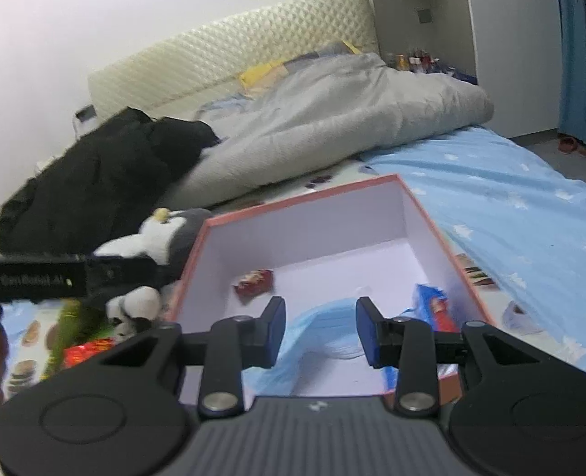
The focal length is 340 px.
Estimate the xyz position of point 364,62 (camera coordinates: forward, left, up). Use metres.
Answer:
(1.296, -0.299, 0.762)

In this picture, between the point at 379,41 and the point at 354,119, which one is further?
the point at 379,41

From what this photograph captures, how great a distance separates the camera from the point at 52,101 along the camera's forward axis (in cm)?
177.2

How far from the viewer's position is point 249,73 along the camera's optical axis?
5.213 ft

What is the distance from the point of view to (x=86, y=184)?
2.294 feet

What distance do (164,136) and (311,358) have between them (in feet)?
1.82

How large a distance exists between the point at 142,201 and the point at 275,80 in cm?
92.6

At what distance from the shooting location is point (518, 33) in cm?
130.1

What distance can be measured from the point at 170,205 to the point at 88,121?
176.8 cm

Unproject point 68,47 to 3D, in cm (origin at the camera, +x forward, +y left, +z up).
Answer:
(160.2, 153.3, 123.3)

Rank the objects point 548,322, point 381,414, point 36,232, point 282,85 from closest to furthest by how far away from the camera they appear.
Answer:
point 381,414
point 548,322
point 36,232
point 282,85

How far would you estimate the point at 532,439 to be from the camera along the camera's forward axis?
0.04 m

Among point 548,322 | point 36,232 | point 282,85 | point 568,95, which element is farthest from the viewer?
point 568,95

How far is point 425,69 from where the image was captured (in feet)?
5.51

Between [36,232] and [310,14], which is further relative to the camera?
[310,14]

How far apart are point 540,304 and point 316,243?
0.35 meters

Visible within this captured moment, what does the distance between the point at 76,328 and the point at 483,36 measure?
2.02m

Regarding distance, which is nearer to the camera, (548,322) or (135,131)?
(548,322)

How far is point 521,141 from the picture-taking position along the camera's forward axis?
1.70 metres

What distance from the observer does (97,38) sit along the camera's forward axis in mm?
1613

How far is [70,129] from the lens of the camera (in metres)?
1.90

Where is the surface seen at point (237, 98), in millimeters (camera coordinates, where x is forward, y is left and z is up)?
(1476, 268, 651)

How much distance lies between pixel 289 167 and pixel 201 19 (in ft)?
5.09
